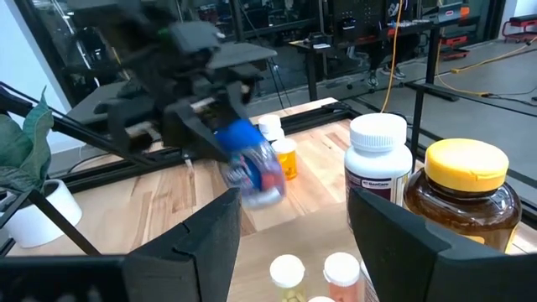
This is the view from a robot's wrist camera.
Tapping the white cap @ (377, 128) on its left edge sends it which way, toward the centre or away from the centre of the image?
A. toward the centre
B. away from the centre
B

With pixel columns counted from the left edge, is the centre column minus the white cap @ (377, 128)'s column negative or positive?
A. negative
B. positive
A

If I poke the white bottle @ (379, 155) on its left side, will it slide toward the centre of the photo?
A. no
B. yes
A

